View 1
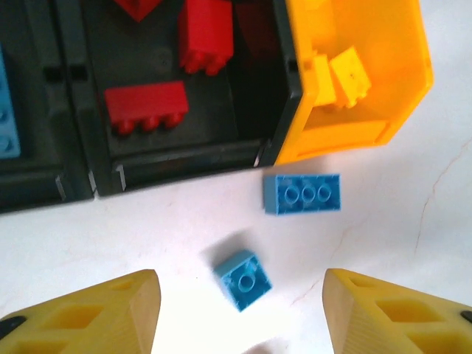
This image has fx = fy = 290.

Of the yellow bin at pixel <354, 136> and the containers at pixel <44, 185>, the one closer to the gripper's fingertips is the containers.
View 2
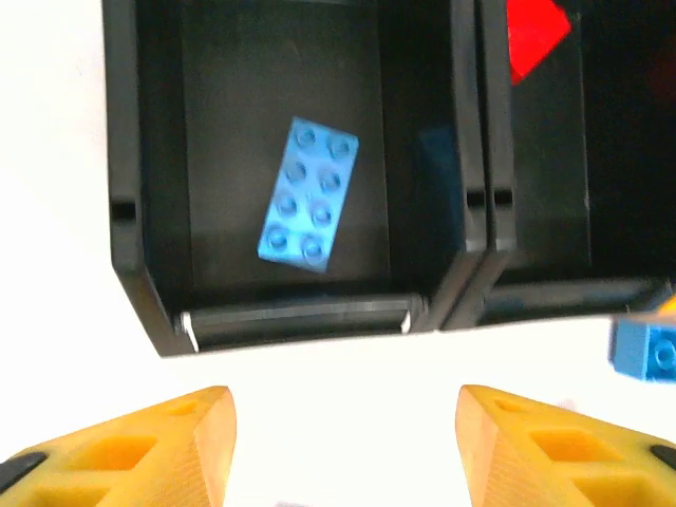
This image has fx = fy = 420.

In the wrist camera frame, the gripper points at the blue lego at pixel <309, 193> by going up.
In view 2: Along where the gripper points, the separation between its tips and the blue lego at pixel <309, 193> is 11.1 centimetres.
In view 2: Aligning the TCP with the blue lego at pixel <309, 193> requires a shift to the left.
